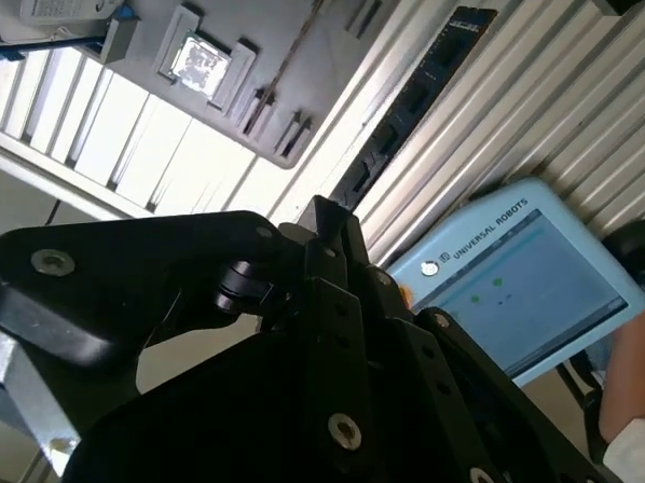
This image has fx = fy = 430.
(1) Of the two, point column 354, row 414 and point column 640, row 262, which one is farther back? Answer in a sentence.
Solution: Between point column 354, row 414 and point column 640, row 262, the object deeper in the scene is point column 640, row 262.
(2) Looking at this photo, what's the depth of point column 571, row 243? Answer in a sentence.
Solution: From where the picture was taken, point column 571, row 243 is about 39 centimetres away.
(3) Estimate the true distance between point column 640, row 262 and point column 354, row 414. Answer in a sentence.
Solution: The real-world distance between point column 640, row 262 and point column 354, row 414 is approximately 46 centimetres.
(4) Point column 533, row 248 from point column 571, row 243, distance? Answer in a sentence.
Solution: The distance from point column 533, row 248 to point column 571, row 243 is 3 centimetres.
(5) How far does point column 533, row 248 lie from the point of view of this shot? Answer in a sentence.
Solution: The camera is separated from point column 533, row 248 by 40 centimetres.
